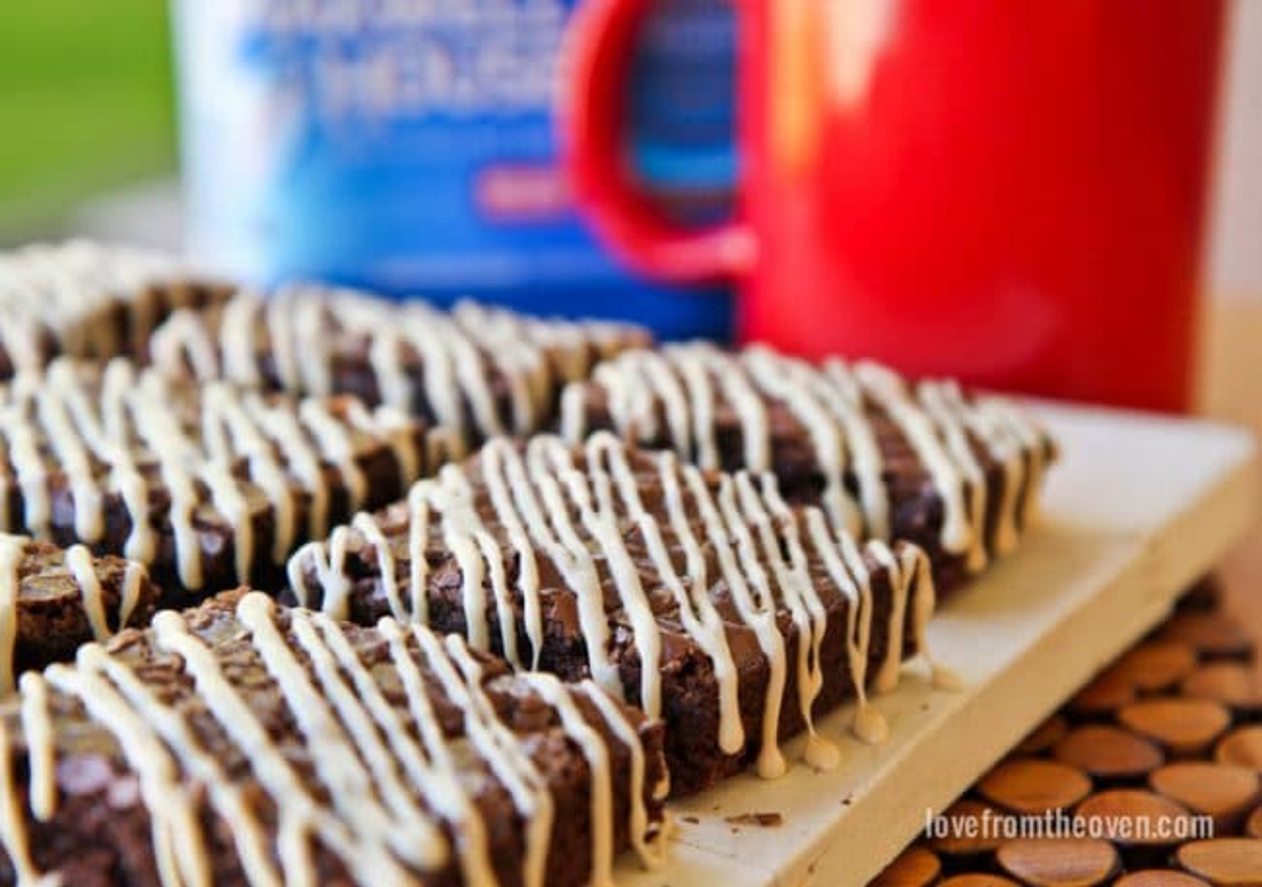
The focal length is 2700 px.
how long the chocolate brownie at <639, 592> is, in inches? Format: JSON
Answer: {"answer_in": 2.8}
